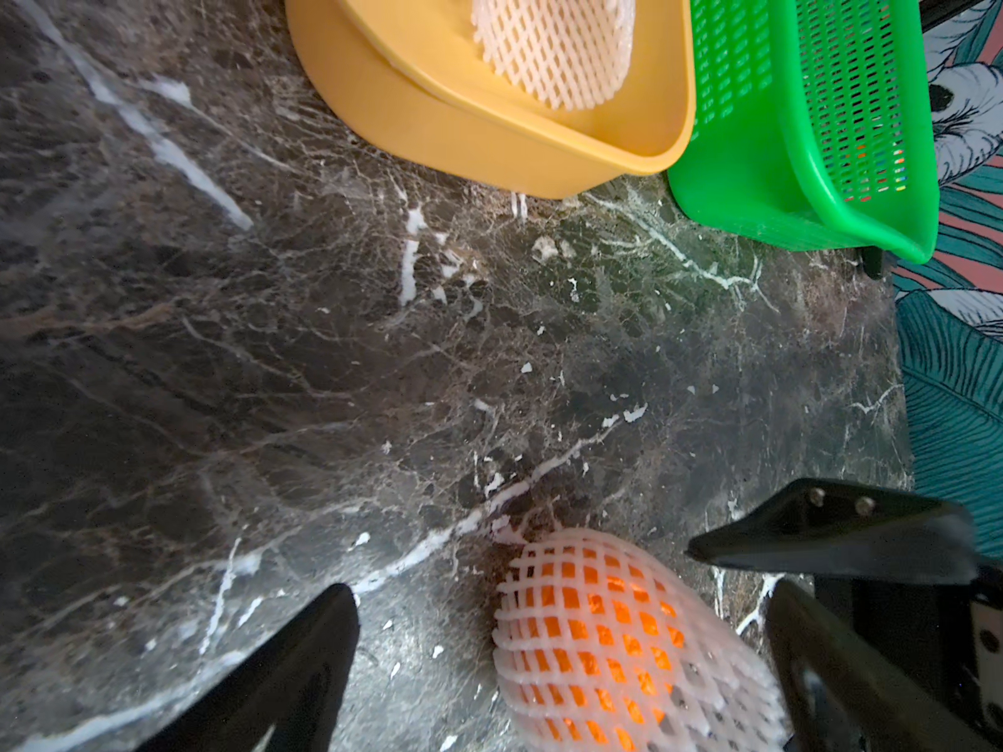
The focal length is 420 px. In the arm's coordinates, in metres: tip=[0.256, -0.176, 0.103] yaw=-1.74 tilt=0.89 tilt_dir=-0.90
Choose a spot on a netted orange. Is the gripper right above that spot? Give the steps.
Netted orange: pixel (622, 643)
Where the gripper would land: (411, 531)
Gap right in the image ~ 0.044 m
Gap up in the image ~ -0.028 m
Image right, in the arm's axes = (cos(yaw), sin(yaw)) = (cos(-1.74), sin(-1.74)) = (-0.168, -0.986)
Image up, in the arm's axes = (-sin(yaw), cos(yaw)) = (0.986, -0.168)
Move = gap right * image right + gap up * image up = 0.044 * (-0.168, -0.986) + (-0.028) * (0.986, -0.168) = (-0.035, -0.039) m
Target = tip + move = (0.256, -0.176) + (-0.035, -0.039) = (0.221, -0.215) m
Distance to move = sqrt((-0.035)**2 + (-0.039)**2) = 0.052 m
Lined up (within 0.02 m)? 0.052 >= 0.02, so no
